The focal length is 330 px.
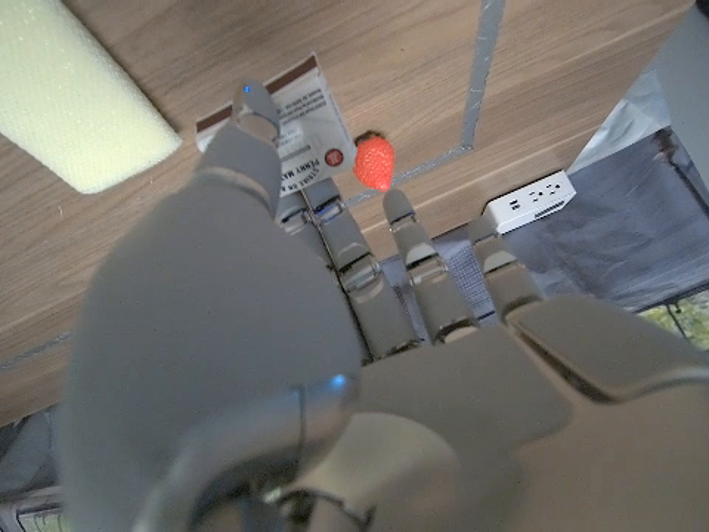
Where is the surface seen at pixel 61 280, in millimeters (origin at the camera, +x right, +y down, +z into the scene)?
(-304, 14, 345)

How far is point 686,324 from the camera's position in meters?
0.497

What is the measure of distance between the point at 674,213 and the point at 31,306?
0.903 metres

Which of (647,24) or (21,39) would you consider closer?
(21,39)

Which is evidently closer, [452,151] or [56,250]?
[56,250]

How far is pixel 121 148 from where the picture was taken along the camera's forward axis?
0.208 meters

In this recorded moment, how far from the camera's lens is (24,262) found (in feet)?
0.998

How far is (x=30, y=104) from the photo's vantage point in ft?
0.562

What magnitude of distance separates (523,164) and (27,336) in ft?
2.345

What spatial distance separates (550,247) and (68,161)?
0.658 metres

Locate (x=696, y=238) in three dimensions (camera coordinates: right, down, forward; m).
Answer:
(0.538, -0.039, 0.510)

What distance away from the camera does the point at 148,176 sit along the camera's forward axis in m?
0.265

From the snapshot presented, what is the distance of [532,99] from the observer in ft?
1.168

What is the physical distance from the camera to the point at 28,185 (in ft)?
0.773

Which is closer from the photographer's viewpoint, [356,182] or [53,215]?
[53,215]

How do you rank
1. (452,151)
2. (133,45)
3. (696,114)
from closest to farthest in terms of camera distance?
(133,45) < (452,151) < (696,114)

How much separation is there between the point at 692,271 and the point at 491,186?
33.7 centimetres

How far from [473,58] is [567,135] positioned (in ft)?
0.895

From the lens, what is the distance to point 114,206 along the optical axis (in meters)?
0.281

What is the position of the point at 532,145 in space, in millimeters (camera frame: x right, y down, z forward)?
(244, -151, 450)

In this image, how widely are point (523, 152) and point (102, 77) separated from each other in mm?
469

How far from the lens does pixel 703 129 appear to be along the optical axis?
1207 mm

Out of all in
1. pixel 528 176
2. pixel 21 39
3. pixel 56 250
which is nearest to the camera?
pixel 21 39
